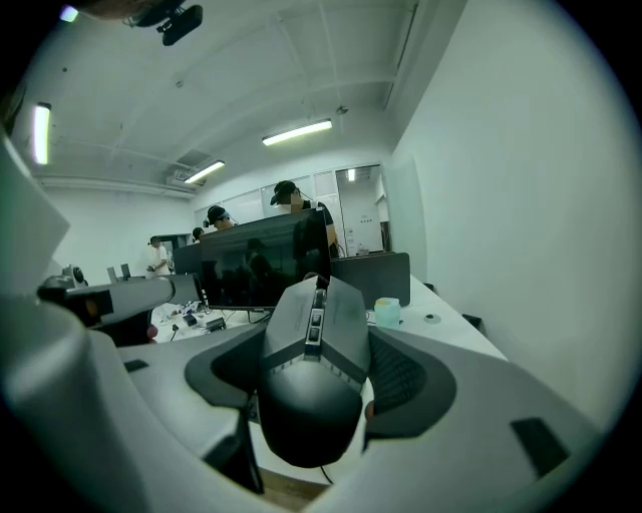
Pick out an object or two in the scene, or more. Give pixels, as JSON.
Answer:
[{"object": "mouse", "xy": [313, 374]}]

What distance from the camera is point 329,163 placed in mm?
2684

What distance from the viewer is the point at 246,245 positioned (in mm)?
563

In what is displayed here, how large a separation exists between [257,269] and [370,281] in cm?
45.2

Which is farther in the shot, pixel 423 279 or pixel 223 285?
pixel 423 279

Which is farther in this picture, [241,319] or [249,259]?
[241,319]

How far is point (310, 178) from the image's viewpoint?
2.814 m

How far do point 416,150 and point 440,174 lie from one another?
23.19 inches

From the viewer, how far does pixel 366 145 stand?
247.3cm

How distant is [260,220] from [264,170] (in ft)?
10.227

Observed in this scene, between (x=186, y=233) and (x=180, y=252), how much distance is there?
370.7 centimetres

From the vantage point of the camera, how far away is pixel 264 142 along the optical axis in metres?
2.100

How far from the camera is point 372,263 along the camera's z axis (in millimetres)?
581

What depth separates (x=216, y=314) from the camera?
761 mm

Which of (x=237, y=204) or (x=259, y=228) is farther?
(x=237, y=204)

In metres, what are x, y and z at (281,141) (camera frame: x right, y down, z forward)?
(-0.842, -2.420, 2.757)

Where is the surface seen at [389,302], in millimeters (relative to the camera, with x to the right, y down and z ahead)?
(211, 147, 429)

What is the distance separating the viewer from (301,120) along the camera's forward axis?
2.533 meters
